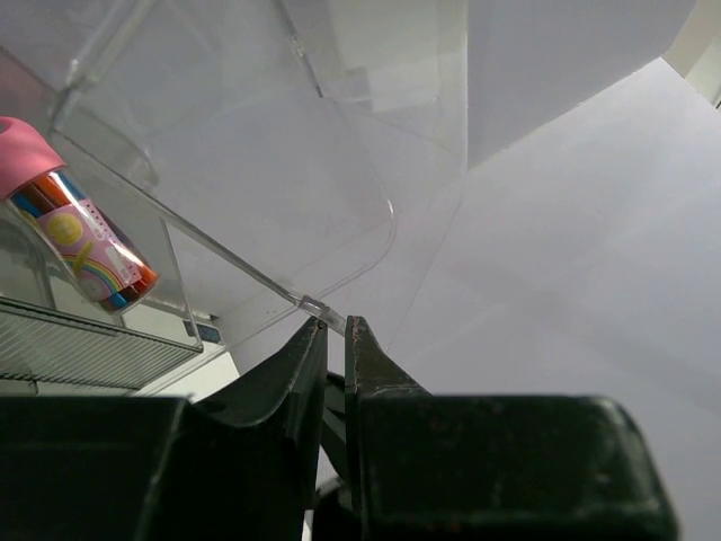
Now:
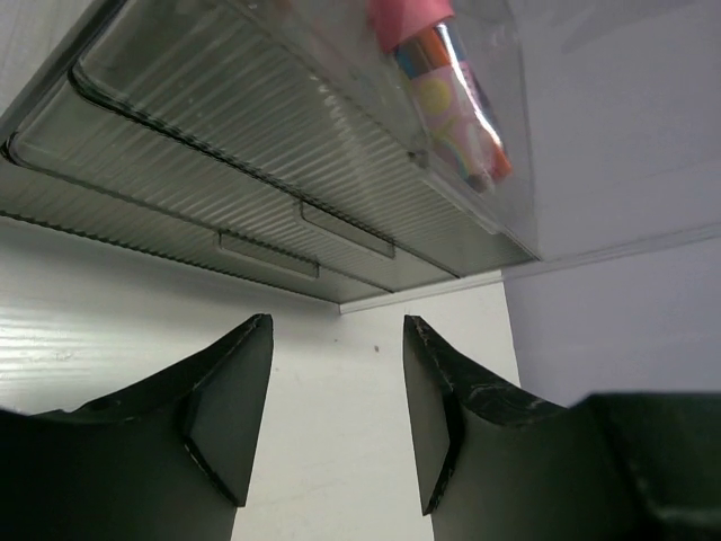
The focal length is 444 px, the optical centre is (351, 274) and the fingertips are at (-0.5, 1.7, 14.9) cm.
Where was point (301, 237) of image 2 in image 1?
out of view
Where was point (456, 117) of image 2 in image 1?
[93, 243]
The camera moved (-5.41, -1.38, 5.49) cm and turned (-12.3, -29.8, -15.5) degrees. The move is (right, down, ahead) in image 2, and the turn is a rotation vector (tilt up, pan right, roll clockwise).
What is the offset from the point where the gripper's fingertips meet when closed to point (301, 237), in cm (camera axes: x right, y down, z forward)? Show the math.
In image 1: out of view, so can't triangulate
Depth by eye ≈ 21.5 cm
Right of the camera = (x − centre x) × depth / focal length = (301 − 351) × 21.5 / 444 = -2.4 cm
Down from the camera = (y − centre y) × depth / focal length = (237 − 274) × 21.5 / 444 = -1.8 cm
Offset = (right, down, depth) − fingertips = (-2.4, -1.8, 21.5) − (-0.5, 1.7, 14.9) = (-1.9, -3.5, 6.6) cm
Between the fingers? no
